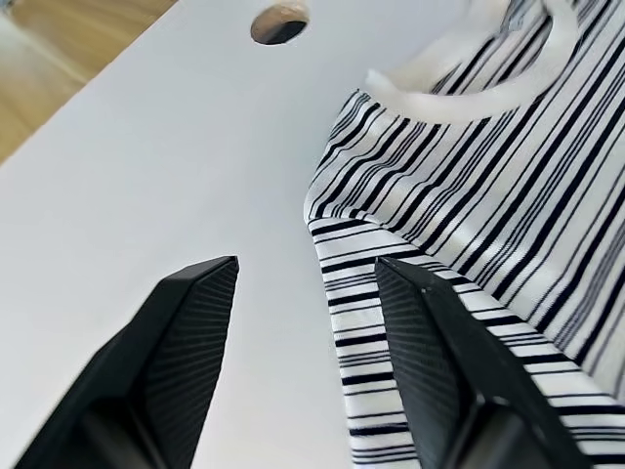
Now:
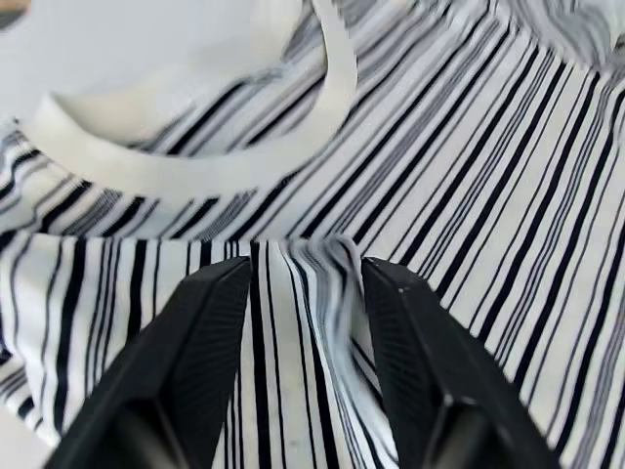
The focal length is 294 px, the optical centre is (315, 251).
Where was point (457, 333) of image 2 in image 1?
on the gripper
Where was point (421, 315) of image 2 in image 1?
on the gripper
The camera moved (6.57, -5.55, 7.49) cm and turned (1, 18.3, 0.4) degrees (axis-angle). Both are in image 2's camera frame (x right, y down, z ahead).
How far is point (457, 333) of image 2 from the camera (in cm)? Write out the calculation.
In image 1: it moves with the camera, so can't triangulate
Estimated depth ≈ 5.9 cm
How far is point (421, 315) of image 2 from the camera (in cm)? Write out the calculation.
In image 1: it moves with the camera, so can't triangulate
Estimated depth ≈ 6.3 cm
